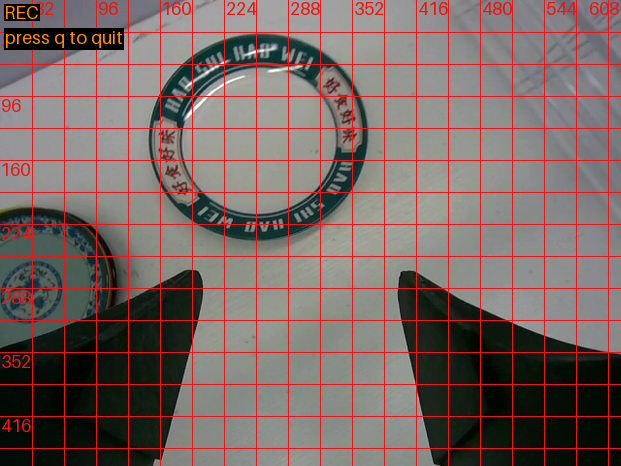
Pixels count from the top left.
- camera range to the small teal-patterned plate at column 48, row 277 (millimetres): 329
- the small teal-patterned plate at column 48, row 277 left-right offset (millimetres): left by 226
